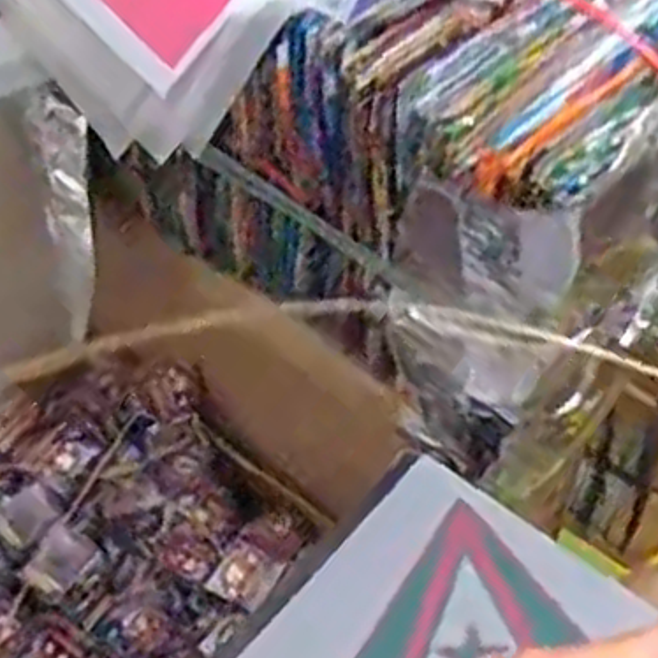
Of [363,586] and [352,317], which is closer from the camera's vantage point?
[363,586]

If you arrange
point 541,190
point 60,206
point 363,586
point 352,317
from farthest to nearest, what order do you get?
point 60,206 > point 352,317 > point 363,586 > point 541,190

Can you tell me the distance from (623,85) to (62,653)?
0.799 metres

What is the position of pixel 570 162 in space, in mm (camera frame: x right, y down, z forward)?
(160, -110, 738)

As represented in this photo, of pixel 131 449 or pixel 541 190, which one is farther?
pixel 131 449

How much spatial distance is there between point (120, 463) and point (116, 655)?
213 millimetres

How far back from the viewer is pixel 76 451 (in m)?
1.306

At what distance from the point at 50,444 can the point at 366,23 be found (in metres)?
0.720

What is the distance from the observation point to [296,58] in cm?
80.8

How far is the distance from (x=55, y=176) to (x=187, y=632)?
485 millimetres

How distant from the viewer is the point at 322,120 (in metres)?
0.837

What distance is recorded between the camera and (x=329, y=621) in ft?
2.934

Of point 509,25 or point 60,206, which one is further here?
point 60,206

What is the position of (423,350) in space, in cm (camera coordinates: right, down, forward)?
(8.1, 1.9, 97.0)

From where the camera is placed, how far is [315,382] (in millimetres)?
1267

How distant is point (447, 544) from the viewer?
35.55 inches

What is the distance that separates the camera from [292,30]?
2.597 ft

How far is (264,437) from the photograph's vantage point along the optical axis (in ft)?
4.176

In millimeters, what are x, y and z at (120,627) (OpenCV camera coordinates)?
(-214, 306, 1192)

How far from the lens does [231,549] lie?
1231mm

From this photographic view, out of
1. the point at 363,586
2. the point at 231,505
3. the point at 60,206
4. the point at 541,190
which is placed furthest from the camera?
the point at 231,505

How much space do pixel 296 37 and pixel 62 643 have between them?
700mm

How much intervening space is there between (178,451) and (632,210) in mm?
662
